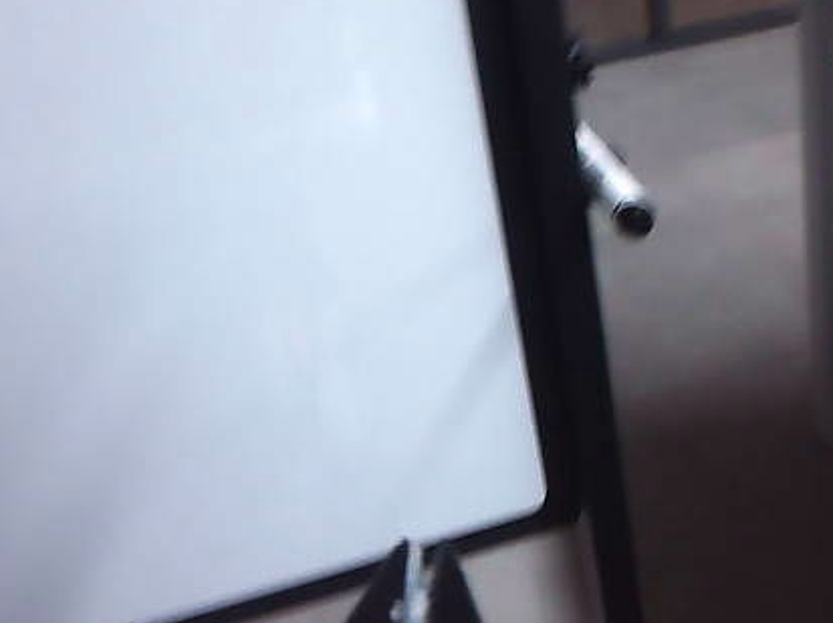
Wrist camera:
The whiteboard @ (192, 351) is positioned to the gripper's left.
To be level with the whiteboard, the gripper must still advance ten inches.
